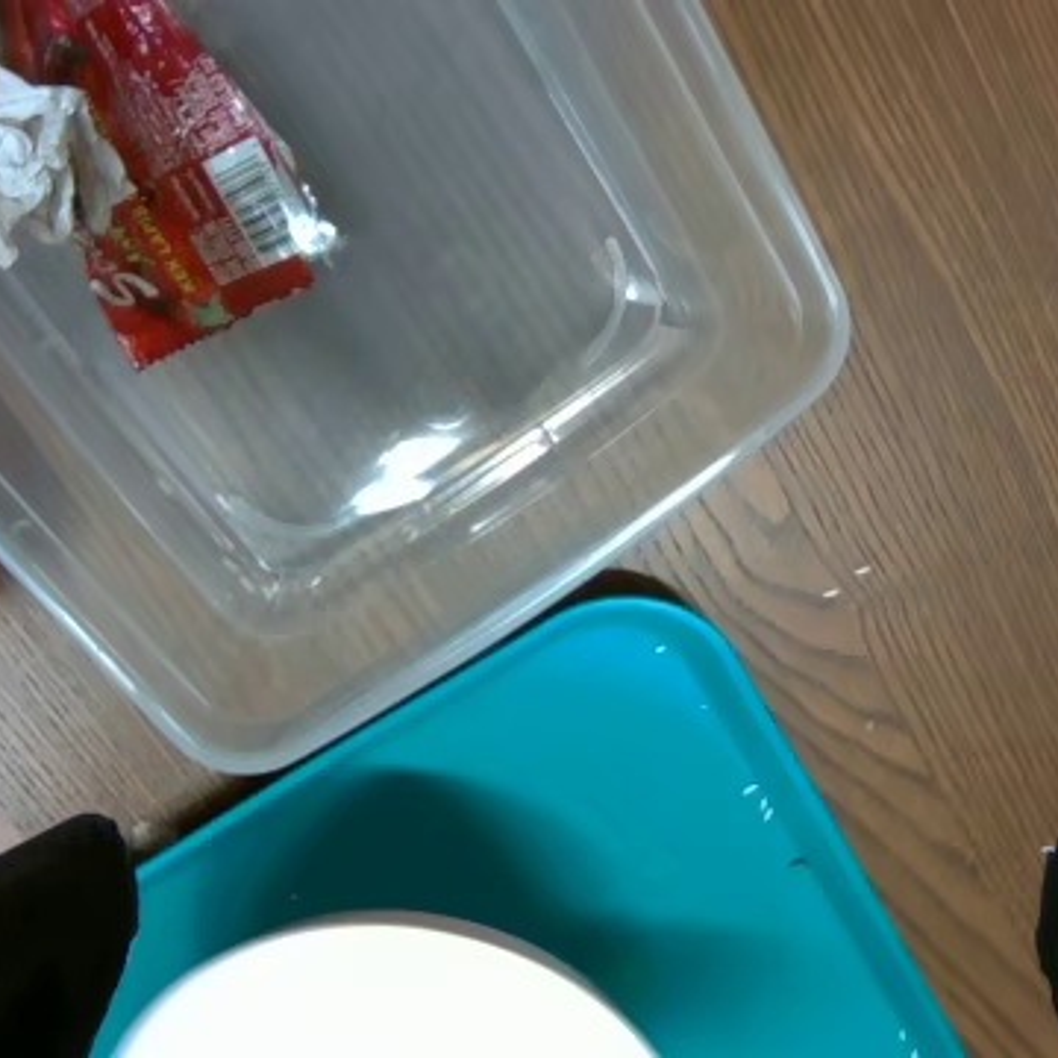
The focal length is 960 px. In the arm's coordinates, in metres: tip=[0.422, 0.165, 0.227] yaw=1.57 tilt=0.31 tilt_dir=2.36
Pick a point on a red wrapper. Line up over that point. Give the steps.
Red wrapper: pixel (213, 245)
Going straight down, the gripper lands at: (435, 469)
Error right in the image ≈ -0.061 m
Error up in the image ≈ 0.068 m
Image right, in the arm's axes = (cos(yaw), sin(yaw)) = (cos(1.57), sin(1.57)) = (0.001, 1.000)
Image up, in the arm's axes = (-sin(yaw), cos(yaw)) = (-1.000, 0.001)
Move = error right · image right + error up · image up = -0.061 · (0.001, 1.000) + 0.068 · (-1.000, 0.001) = (-0.068, -0.061) m
Target = tip + move = (0.422, 0.165) + (-0.068, -0.061) = (0.354, 0.104) m
Length of the move = √((-0.068)² + (-0.061)²) = 0.091 m
Already lined up (within 0.02 m)? 0.091 ≥ 0.02, so no
